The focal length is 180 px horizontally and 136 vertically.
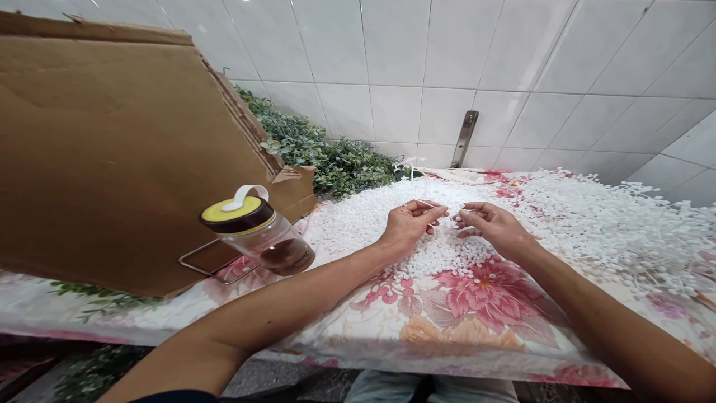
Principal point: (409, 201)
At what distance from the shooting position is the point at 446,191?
49.5 centimetres

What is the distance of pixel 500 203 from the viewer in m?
0.484

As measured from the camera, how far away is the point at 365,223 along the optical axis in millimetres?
401

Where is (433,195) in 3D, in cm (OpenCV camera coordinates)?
(6.0, -2.0, 45.2)

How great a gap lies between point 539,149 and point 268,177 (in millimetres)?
793

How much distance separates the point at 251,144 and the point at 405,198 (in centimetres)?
30.9

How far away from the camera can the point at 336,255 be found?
1.160 ft

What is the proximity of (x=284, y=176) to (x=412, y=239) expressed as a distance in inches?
11.20

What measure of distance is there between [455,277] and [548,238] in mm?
243

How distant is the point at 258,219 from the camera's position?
0.748 ft

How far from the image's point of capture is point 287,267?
0.299 metres

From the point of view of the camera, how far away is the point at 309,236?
0.387 metres

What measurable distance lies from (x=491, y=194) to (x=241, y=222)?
569 millimetres

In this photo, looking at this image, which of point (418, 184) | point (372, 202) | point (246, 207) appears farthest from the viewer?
point (418, 184)

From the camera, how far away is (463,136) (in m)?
0.596

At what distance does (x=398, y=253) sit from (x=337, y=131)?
0.560 m

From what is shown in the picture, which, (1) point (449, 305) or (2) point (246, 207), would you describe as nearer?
(2) point (246, 207)

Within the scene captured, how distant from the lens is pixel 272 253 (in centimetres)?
31.1

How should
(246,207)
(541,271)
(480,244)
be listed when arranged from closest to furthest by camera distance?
(246,207) < (541,271) < (480,244)

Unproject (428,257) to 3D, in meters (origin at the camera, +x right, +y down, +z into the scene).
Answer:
(0.036, 0.138, 0.337)

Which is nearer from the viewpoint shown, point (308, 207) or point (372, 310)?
point (372, 310)

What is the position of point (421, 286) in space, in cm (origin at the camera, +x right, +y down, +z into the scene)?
(2.1, 18.7, 30.1)
